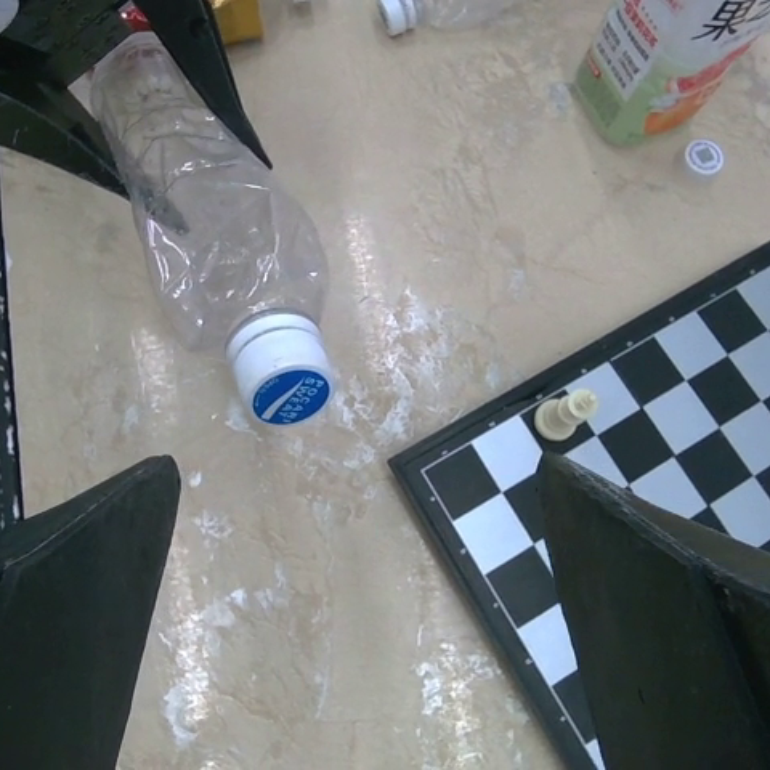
The cap at (x=279, y=364) from the bottle at (x=238, y=265), distance? Answer in mm. Answer in JSON.
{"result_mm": 43}
Depth of the cap at (x=279, y=364) from the viewer? Answer in mm. Answer in JSON.
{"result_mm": 187}
If I'm looking through this camera, how far away is the bottle at (x=238, y=265)? Answer in mm. Answer in JSON.
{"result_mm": 209}
What does the cap at (x=279, y=364) measure across? Answer in mm. Answer in JSON.
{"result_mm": 28}
